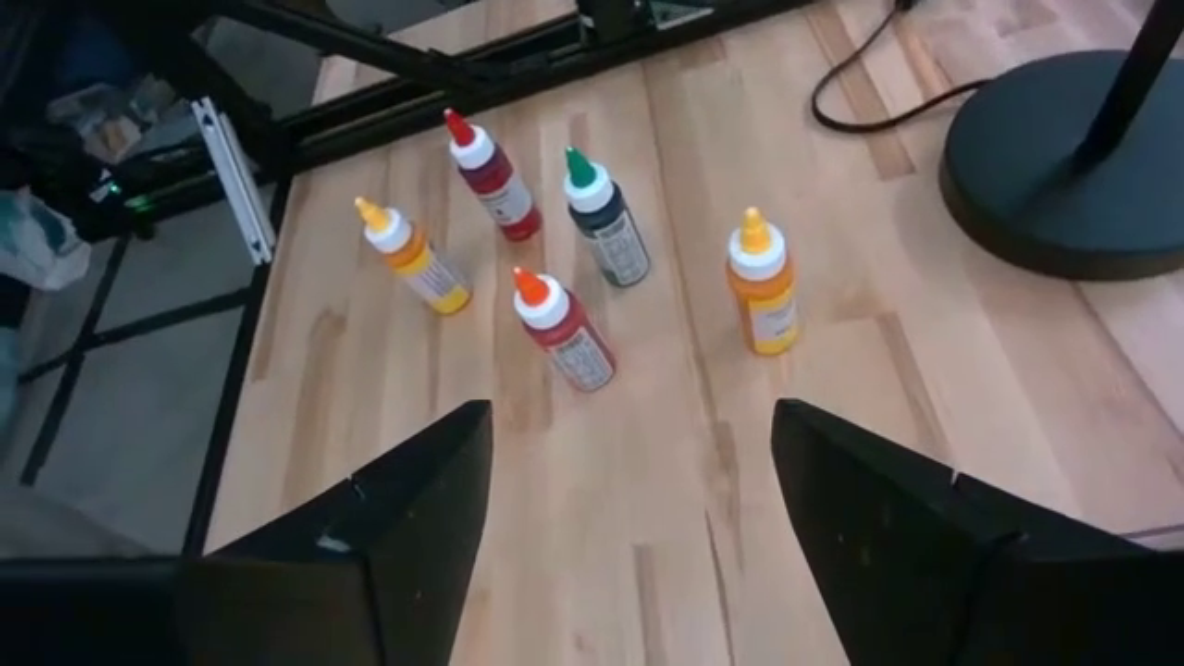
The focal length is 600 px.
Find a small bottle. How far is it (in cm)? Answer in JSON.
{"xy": [396, 239], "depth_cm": 39.6}
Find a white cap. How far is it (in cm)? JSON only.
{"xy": [541, 315], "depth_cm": 32.4}
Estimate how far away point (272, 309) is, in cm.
53.4
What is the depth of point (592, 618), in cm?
33.0
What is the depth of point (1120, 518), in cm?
27.8
